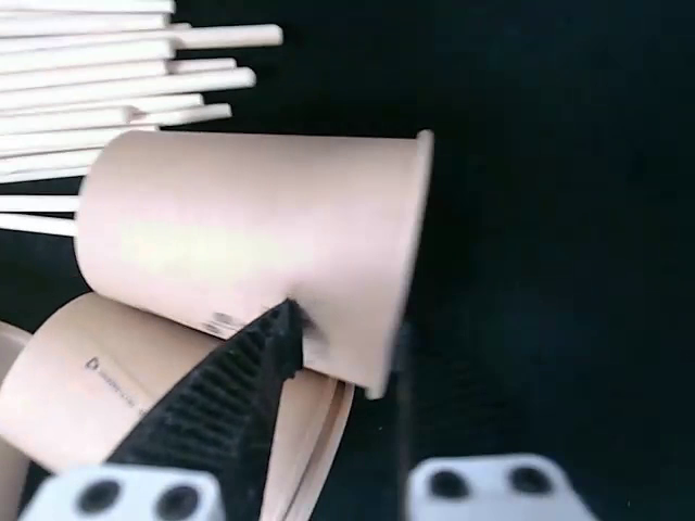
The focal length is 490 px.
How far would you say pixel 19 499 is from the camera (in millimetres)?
200

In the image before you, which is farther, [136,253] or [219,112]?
[219,112]

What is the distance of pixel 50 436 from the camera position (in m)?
0.134

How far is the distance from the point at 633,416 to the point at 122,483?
0.651 ft

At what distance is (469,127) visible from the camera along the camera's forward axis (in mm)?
171

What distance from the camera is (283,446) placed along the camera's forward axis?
134 mm

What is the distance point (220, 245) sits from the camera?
0.437 ft

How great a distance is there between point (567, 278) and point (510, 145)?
0.055 meters

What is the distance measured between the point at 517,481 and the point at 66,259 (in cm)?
16.7

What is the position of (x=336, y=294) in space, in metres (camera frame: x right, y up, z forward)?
(-0.002, -0.010, 0.126)

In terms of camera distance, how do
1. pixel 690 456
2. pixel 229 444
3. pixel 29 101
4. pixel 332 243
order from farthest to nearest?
pixel 690 456
pixel 29 101
pixel 332 243
pixel 229 444

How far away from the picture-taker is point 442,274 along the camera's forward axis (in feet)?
0.607

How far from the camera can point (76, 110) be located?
16.6cm

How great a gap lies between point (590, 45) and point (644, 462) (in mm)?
168

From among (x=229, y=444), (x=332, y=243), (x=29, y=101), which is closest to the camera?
(x=229, y=444)

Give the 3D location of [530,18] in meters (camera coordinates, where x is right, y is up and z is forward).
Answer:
(0.061, 0.077, 0.162)

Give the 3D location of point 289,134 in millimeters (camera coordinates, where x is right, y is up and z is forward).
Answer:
(-18, 42, 171)

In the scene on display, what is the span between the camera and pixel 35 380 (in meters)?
0.136

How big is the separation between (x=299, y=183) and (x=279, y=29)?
64mm

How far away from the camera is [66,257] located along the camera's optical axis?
18.1cm

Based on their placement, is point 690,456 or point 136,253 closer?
point 136,253

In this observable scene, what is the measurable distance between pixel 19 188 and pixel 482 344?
7.04 inches
